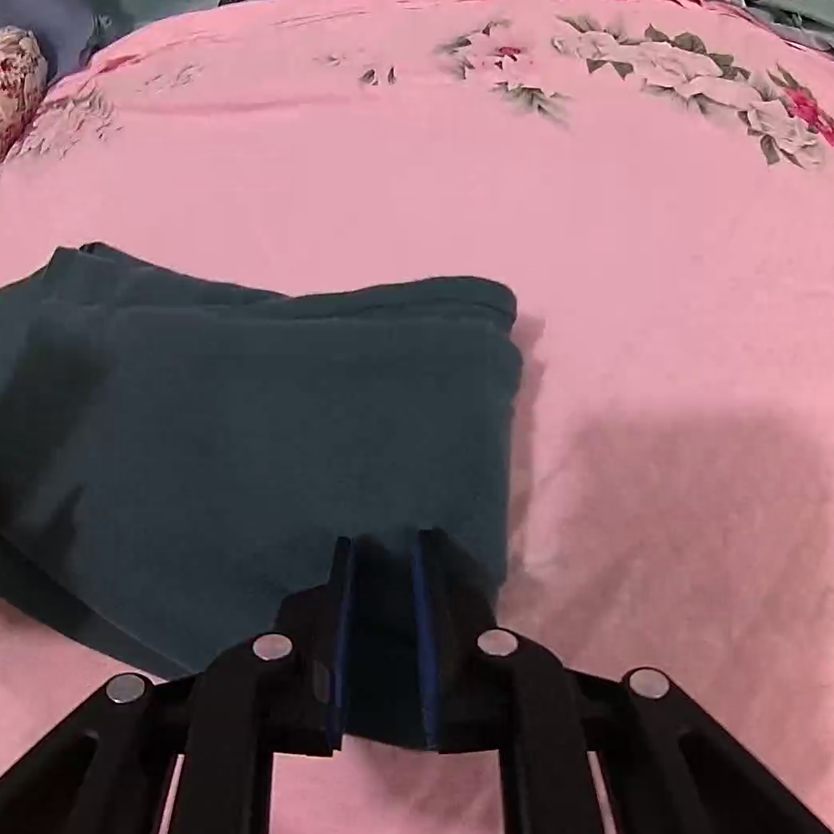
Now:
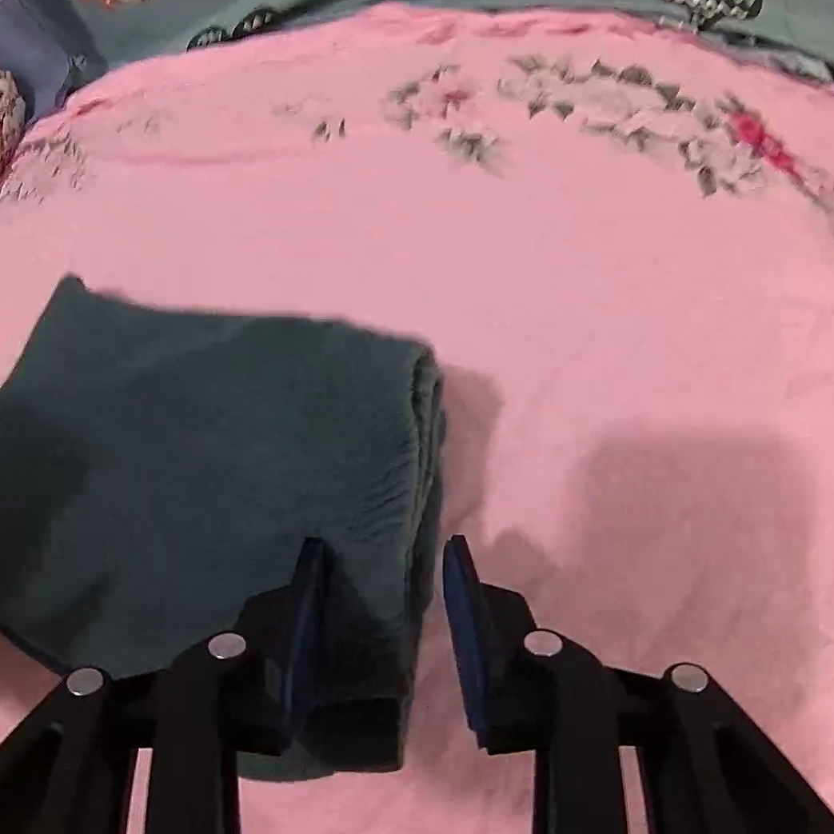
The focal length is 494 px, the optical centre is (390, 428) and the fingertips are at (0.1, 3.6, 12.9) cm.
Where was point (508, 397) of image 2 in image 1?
[567, 362]
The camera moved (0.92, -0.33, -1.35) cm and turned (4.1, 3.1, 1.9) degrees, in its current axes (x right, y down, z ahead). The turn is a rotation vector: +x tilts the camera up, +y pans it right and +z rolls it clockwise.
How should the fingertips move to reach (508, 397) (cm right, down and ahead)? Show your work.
In image 1: (567, 362)
Lens distortion: too large to triangulate
Estimated depth ≈ 17.5 cm
Right of the camera = (x − centre x) × depth / focal length = (508 − 390) × 17.5 / 494 = 4.2 cm
Down from the camera = (y − centre y) × depth / focal length = (397 − 428) × 17.5 / 494 = -1.1 cm
From the fingertips = (right, down, depth) − fingertips = (4.2, -1.1, 17.5) − (0.1, 3.6, 12.9) = (4.1, -4.7, 4.6) cm
Between the fingers? no
